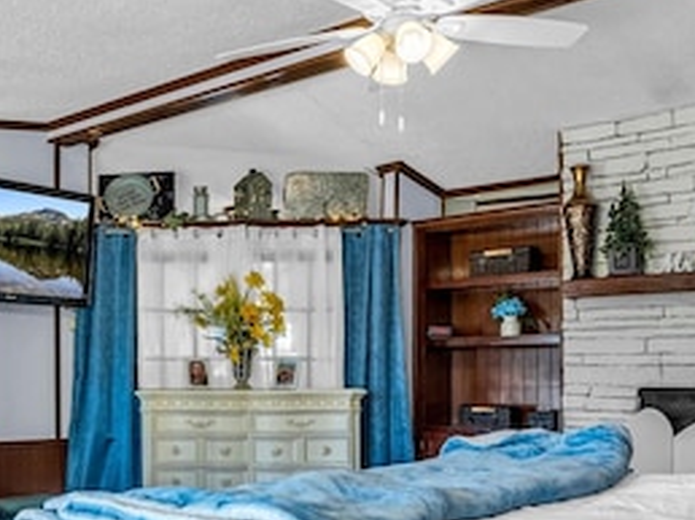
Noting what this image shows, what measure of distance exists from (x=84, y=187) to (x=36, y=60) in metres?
1.52

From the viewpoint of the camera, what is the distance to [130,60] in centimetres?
451

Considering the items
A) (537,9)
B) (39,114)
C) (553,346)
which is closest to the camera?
(537,9)

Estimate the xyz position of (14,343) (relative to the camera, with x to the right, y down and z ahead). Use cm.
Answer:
(-200, 48, 532)

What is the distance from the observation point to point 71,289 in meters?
5.55

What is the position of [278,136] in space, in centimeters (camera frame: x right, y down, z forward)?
(-45, -75, 592)

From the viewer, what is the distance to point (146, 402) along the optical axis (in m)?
5.69

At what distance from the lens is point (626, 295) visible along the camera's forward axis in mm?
5398

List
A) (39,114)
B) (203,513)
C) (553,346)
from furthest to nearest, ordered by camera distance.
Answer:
(553,346)
(39,114)
(203,513)

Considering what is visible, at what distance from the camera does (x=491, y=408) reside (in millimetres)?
6369

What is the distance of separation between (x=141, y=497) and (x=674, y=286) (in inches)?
166

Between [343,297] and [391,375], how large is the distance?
23.6 inches

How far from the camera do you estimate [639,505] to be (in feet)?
6.68

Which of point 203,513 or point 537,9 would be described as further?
point 537,9

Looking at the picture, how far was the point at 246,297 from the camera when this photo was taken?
20.0ft

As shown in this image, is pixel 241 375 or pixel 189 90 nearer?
pixel 189 90

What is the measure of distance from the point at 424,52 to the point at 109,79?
6.84 feet

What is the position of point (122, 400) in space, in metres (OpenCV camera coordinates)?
(-1.42, 0.88, 5.71)

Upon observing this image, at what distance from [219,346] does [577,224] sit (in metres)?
2.23

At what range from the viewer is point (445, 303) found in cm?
674

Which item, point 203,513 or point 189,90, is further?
point 189,90

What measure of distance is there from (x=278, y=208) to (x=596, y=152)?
192 centimetres

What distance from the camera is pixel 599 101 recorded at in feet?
17.9
